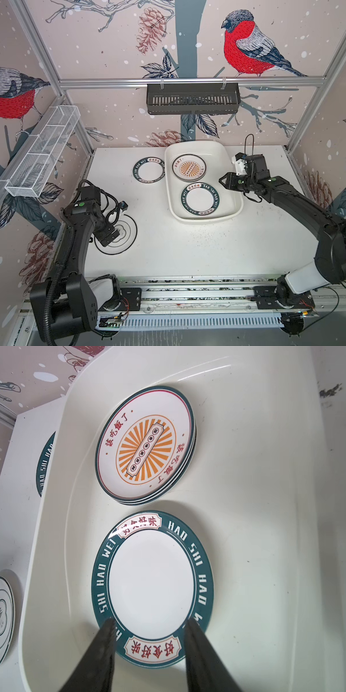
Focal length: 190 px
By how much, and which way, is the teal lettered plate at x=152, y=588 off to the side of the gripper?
0.6 centimeters right
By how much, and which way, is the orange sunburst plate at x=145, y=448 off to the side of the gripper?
0.4 centimeters left
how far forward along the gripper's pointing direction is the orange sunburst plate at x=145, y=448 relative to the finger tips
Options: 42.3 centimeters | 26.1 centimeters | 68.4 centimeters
26.1 centimeters
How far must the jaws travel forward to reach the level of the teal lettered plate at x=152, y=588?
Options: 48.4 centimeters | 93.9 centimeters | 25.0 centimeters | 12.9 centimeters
12.9 centimeters
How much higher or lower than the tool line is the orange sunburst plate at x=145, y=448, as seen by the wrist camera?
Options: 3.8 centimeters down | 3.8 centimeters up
3.8 centimeters up
